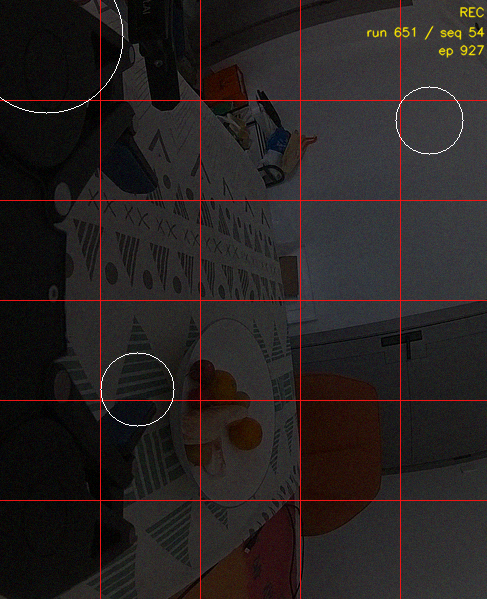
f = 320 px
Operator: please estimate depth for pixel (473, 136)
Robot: 1.48 m
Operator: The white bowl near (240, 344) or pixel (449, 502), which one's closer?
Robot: the white bowl near (240, 344)
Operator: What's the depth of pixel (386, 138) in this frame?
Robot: 1.75 m
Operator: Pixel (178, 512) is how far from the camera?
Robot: 0.26 m
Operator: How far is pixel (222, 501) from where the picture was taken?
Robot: 0.27 m
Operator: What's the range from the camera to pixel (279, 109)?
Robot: 2.11 m
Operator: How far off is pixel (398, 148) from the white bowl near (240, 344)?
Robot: 1.96 m
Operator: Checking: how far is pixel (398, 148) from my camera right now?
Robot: 1.72 m
